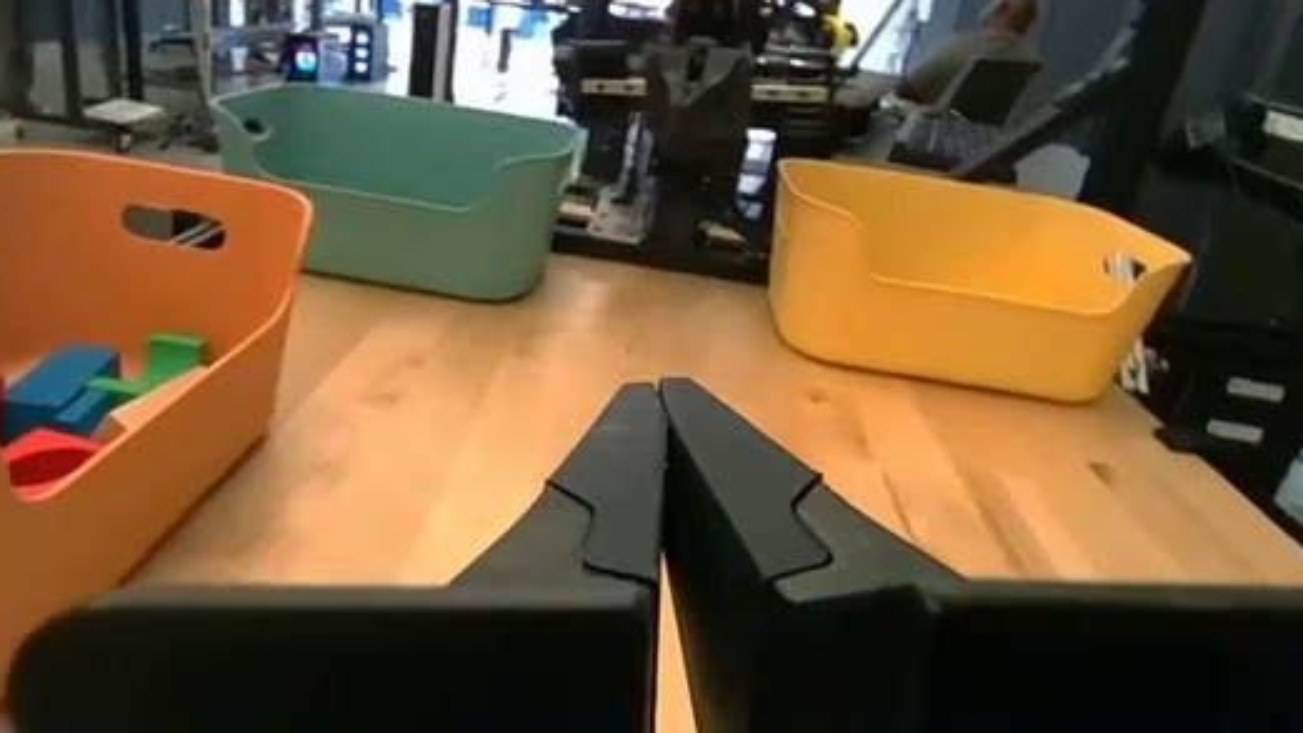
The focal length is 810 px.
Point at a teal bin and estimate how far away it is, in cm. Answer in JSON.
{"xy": [428, 178], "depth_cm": 74.9}
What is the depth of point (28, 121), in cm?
394.8
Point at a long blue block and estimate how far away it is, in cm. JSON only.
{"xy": [46, 391], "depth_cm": 37.0}
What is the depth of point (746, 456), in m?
0.081
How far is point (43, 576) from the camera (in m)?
0.258
